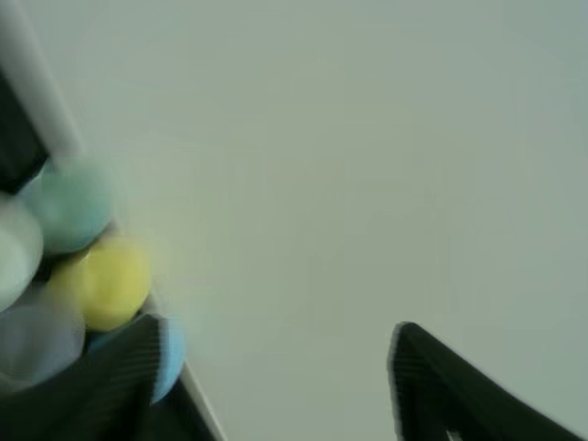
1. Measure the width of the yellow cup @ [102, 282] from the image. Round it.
approximately 0.08m
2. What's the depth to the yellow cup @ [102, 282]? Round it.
approximately 0.40m
